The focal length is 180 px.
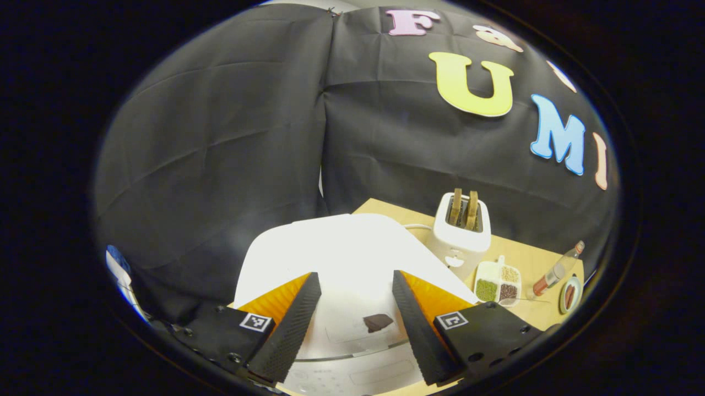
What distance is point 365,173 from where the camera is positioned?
2.504 ft

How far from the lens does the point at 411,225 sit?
0.594 meters

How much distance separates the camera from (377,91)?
57.0 centimetres

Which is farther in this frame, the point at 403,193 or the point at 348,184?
the point at 348,184

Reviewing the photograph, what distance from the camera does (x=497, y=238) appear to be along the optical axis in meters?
0.504

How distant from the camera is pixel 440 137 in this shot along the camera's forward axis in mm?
546

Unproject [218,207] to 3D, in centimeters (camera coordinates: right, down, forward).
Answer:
(-54.6, 3.0, 55.8)

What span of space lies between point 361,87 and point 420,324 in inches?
31.70

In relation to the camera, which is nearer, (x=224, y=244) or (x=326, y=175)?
(x=224, y=244)

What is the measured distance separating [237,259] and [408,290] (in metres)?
0.866

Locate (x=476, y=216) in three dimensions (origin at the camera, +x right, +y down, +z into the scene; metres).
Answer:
(0.284, 0.041, 0.336)

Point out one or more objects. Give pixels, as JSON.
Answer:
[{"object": "dark button", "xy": [379, 322]}, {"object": "plastic bottle", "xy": [556, 270]}, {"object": "white toaster", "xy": [462, 231]}, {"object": "small plate", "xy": [569, 293]}, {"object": "white rice cooker", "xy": [352, 248]}]

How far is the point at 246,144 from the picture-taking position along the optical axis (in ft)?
1.811

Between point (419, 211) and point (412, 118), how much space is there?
0.431 m

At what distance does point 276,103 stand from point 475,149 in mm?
784

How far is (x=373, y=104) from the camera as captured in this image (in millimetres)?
606

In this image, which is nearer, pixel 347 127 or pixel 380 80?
pixel 380 80

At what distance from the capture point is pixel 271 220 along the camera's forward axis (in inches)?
29.41
